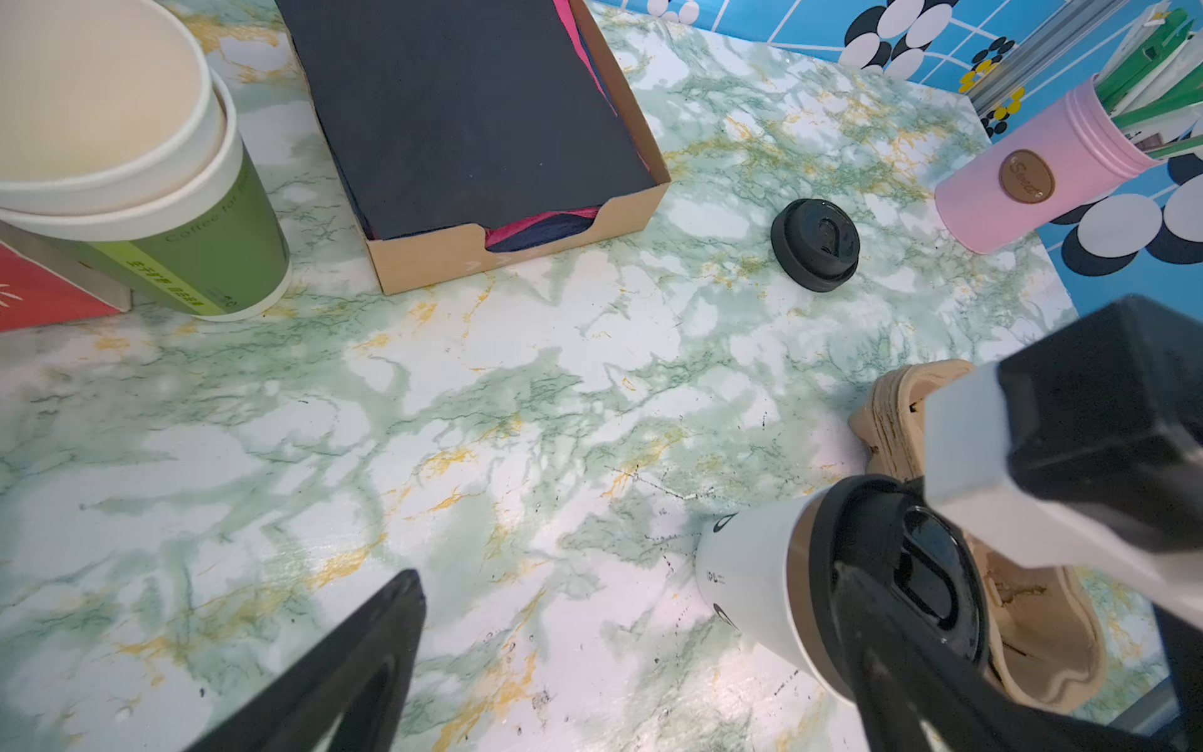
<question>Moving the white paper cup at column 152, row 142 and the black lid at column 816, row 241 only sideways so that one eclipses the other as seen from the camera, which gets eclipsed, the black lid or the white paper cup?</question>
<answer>the black lid</answer>
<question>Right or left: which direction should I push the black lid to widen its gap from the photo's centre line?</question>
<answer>right</answer>
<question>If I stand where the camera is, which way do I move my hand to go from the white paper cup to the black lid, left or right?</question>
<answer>right</answer>
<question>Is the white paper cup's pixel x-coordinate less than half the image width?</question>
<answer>yes</answer>
